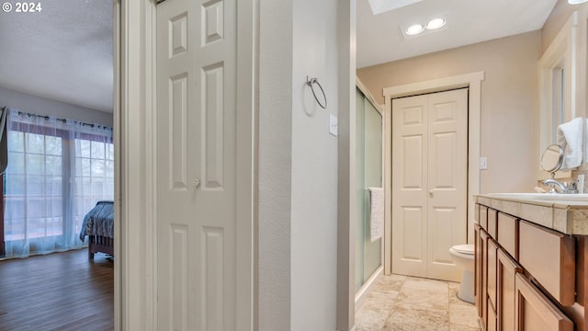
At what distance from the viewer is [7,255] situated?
13.6 feet

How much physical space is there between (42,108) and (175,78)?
4674 mm

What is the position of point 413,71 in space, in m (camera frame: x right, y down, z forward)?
(1.27, -0.99, 3.02)

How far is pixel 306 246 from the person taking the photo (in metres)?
1.25

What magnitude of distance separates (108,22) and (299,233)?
266 centimetres

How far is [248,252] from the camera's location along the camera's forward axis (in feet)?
4.07

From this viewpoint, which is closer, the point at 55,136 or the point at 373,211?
the point at 373,211

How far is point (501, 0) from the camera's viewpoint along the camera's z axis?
213cm

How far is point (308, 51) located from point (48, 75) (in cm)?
420

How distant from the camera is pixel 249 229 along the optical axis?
4.06 ft

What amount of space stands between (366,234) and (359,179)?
0.52m

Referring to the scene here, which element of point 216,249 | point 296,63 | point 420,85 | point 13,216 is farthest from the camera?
point 13,216

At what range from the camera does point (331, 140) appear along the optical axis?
61.1 inches

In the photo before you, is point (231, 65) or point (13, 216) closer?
point (231, 65)

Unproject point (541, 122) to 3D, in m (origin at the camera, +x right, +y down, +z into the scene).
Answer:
(2.08, -0.36, 2.40)

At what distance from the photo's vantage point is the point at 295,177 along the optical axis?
3.76 ft

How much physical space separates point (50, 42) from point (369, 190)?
345 cm

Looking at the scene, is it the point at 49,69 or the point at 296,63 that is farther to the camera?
the point at 49,69

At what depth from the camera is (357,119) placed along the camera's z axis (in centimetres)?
220

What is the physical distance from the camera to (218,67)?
4.52 ft

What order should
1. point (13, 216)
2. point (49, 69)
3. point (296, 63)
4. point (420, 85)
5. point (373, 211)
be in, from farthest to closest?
point (13, 216) > point (49, 69) > point (420, 85) > point (373, 211) > point (296, 63)

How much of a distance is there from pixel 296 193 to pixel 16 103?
5438mm

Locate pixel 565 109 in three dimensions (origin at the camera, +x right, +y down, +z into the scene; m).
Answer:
(1.88, -0.38, 1.98)
